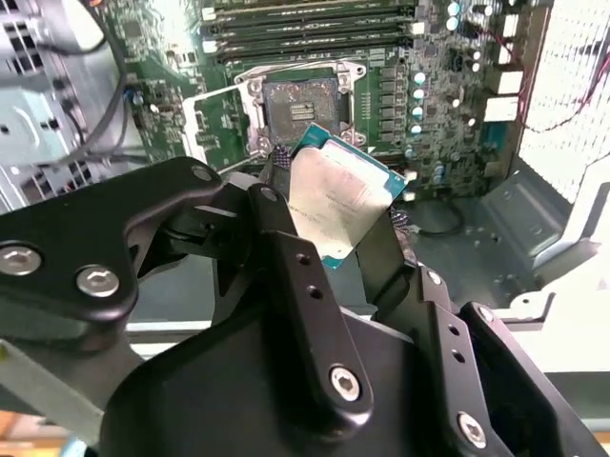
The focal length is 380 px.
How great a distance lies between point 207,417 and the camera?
55 millimetres

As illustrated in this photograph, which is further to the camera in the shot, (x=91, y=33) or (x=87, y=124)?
(x=87, y=124)

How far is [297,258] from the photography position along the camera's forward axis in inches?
3.45

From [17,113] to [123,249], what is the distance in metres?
0.234

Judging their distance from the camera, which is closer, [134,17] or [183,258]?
[183,258]

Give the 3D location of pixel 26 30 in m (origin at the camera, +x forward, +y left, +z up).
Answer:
(0.285, 0.211, 0.149)

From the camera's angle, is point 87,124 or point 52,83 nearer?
point 52,83

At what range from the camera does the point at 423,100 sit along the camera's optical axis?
0.988 ft

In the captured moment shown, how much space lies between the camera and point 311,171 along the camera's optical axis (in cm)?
14.0

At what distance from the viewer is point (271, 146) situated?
32.4 centimetres

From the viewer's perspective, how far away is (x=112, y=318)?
0.195 feet

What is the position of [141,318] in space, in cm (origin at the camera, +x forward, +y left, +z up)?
(24.6, 10.6, -6.0)

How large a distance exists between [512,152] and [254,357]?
292 millimetres

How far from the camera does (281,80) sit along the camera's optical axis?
0.295m

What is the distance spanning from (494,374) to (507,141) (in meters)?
0.252

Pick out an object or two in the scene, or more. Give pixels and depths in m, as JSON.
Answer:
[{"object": "cpu", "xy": [338, 195], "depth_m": 0.144}, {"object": "motherboard socket", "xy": [300, 104], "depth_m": 0.305}]

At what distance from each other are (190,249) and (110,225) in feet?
0.102

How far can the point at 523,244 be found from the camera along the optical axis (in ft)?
0.773
